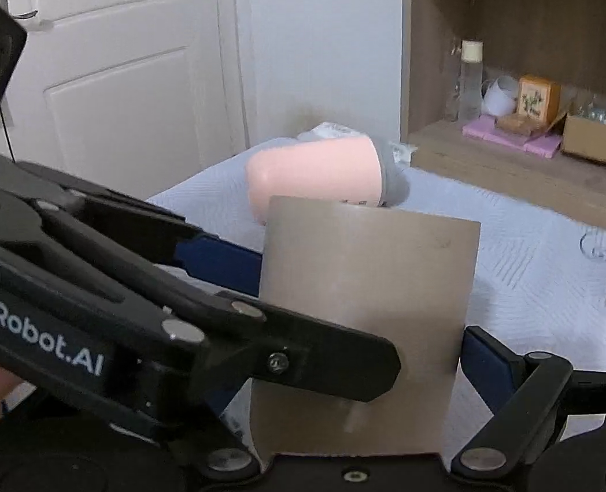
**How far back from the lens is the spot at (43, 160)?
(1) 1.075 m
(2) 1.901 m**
(1) 1.075 m

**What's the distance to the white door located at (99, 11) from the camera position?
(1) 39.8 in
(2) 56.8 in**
(1) 39.8 in

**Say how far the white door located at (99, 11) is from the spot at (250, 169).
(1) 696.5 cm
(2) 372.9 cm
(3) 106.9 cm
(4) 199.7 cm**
(3) 106.9 cm

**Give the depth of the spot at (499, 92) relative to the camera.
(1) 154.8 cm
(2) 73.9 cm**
(2) 73.9 cm

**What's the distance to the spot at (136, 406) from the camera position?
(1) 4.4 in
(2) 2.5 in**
(2) 2.5 in

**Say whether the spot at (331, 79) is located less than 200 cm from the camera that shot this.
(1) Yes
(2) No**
(1) Yes

